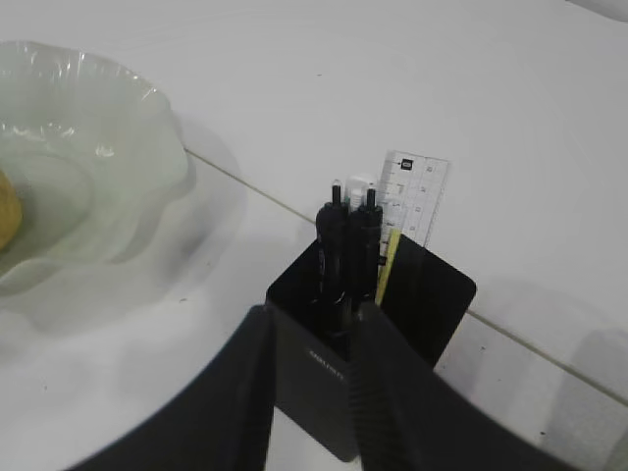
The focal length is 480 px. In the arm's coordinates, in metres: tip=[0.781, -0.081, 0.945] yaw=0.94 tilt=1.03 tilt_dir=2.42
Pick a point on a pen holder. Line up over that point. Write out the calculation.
Pen holder: pixel (312, 378)
Spot straight below the gripper: (256, 444)
Error right in the image ≈ 0.020 m
Error up in the image ≈ 0.017 m
Image right, in the arm's axes = (cos(yaw), sin(yaw)) = (cos(0.94), sin(0.94)) = (0.590, 0.808)
Image up, in the arm's axes = (-sin(yaw), cos(yaw)) = (-0.808, 0.590)
Move = error right × image right + error up × image up = 0.020 × (0.590, 0.808) + 0.017 × (-0.808, 0.590) = (-0.002, 0.026) m
New position = tip + move = (0.781, -0.081) + (-0.002, 0.026) = (0.779, -0.055) m
Length of the move = √((-0.002)² + 0.026²) = 0.026 m
Lined up before moving (within 0.02 m)? 0.026 ≥ 0.02, so no
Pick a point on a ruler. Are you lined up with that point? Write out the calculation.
Ruler: pixel (412, 196)
Spot straight below the gripper: (256, 444)
Error right in the image ≈ 0.060 m
Error up in the image ≈ 0.088 m
Image right, in the arm's axes = (cos(yaw), sin(yaw)) = (cos(0.94), sin(0.94)) = (0.590, 0.808)
Image up, in the arm's axes = (-sin(yaw), cos(yaw)) = (-0.808, 0.590)
Move = error right × image right + error up × image up = 0.060 × (0.590, 0.808) + 0.088 × (-0.808, 0.590) = (-0.036, 0.100) m
New position = tip + move = (0.781, -0.081) + (-0.036, 0.100) = (0.745, 0.019) m
Length of the move = √((-0.036)² + 0.100²) = 0.106 m
Lined up (within 0.02 m)? 0.106 ≥ 0.02, so no
